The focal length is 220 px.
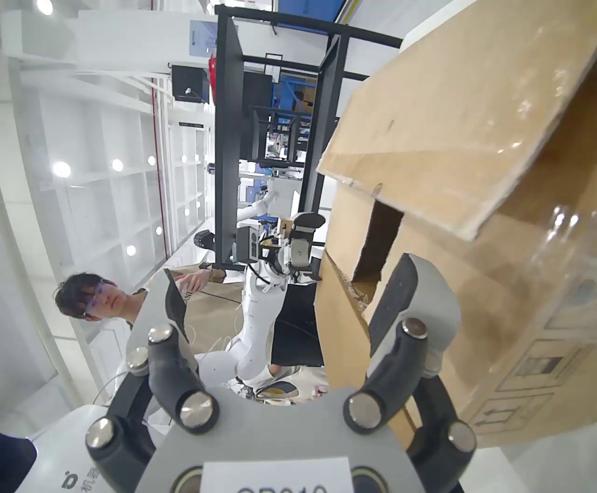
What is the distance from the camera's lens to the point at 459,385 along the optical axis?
0.352 feet

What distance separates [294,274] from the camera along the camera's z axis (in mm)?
434

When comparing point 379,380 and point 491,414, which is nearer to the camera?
point 379,380

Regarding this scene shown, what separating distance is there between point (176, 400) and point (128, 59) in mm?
5271

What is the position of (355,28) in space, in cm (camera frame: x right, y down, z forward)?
(18.4, -63.8, 60.2)

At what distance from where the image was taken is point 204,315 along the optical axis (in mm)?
909

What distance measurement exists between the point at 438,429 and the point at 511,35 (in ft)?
0.51

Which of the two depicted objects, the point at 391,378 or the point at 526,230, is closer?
the point at 391,378

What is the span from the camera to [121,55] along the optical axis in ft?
10.91

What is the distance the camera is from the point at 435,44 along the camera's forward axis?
5.15 inches

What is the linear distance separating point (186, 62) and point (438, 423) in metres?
5.05

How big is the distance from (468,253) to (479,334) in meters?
0.04

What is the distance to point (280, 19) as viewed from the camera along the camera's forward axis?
58.1 cm

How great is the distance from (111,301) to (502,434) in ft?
3.66

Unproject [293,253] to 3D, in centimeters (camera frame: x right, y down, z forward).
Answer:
(0.1, 1.2, 43.6)

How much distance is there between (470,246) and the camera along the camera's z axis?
4.32 inches

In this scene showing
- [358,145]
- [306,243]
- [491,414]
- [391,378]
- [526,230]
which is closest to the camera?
[391,378]

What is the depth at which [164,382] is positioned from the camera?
64 mm

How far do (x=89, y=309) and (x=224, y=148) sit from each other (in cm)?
78.1

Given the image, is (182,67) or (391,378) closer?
(391,378)

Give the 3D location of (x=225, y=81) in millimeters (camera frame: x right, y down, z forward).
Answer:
(-203, -509, 660)

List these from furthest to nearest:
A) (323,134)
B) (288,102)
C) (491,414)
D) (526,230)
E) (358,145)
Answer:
(288,102) > (323,134) > (358,145) > (491,414) > (526,230)

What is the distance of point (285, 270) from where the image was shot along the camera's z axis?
0.46 meters
